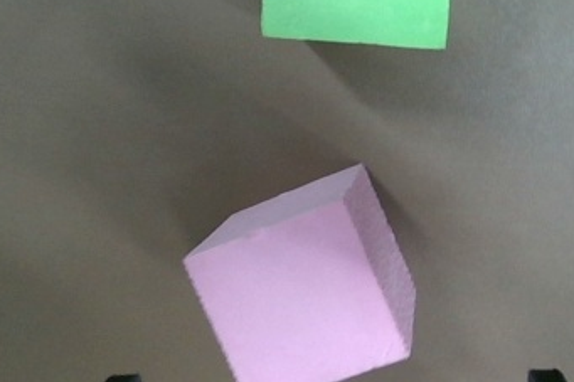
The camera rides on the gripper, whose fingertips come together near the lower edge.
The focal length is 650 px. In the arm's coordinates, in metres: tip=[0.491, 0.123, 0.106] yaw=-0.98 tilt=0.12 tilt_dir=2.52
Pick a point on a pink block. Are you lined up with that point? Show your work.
Pink block: pixel (303, 283)
Spot straight below the gripper: (363, 298)
Error right in the picture ≈ -0.020 m
Error up in the picture ≈ 0.005 m
Picture right, in the arm's axes = (cos(yaw), sin(yaw)) = (cos(-0.98), sin(-0.98)) = (0.557, -0.830)
Picture up, in the arm's axes = (-sin(yaw), cos(yaw)) = (0.830, 0.557)
Move = error right × picture right + error up × picture up = -0.020 × (0.557, -0.830) + 0.005 × (0.830, 0.557) = (-0.007, 0.019) m
Target = tip + move = (0.491, 0.123) + (-0.007, 0.019) = (0.484, 0.142) m
Distance to move = √((-0.007)² + 0.019²) = 0.02025 m
Lined up (within 0.02 m)? 0.02025 ≥ 0.02, so no
